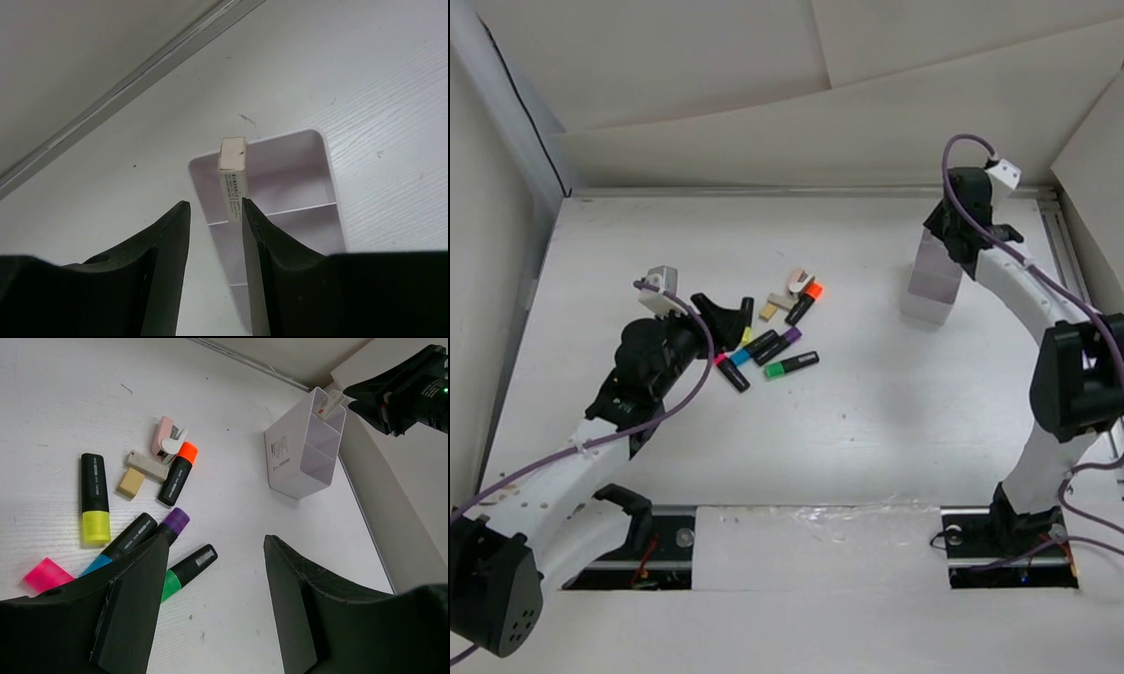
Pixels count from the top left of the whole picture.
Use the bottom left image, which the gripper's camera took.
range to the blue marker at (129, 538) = 302 millimeters
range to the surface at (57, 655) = 57 millimeters
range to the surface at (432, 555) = 667 millimeters
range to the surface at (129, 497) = 332 millimeters
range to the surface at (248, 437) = 529 millimeters
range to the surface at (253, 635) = 371 millimeters
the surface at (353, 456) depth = 799 millimeters
